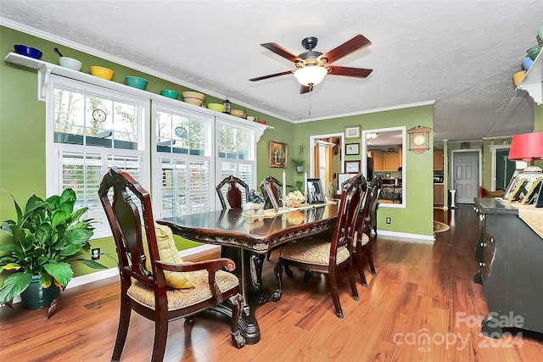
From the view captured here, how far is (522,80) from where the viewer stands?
105 inches

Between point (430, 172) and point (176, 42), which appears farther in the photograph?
point (430, 172)

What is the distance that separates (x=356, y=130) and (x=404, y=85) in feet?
5.29

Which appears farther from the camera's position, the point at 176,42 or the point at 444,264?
the point at 444,264

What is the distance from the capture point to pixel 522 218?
1.71 metres

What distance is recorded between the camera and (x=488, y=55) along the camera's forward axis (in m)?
2.82

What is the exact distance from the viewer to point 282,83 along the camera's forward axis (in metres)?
3.80

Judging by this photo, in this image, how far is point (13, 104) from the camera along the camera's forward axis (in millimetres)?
2301

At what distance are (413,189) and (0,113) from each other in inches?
219

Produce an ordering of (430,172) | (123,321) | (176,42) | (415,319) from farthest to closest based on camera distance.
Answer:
(430,172), (176,42), (415,319), (123,321)

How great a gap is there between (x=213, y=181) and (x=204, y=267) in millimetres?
2870

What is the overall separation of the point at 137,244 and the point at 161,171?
2.29 m

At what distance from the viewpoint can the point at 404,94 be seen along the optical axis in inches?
165

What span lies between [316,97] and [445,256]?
10.0 feet

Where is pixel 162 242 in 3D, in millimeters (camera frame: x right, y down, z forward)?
(-583, 327, 1399)

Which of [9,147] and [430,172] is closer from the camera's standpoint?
[9,147]

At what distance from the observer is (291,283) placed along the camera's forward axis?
2732mm

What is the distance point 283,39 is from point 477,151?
9.72 m

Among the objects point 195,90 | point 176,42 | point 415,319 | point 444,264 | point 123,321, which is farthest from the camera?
point 195,90

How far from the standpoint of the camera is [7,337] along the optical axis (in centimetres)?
179

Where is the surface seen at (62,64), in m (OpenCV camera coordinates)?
(-1.99, -1.11, 2.50)

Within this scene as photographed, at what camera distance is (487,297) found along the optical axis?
182 cm

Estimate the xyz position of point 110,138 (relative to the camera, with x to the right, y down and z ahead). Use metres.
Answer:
(-1.81, -0.48, 2.95)
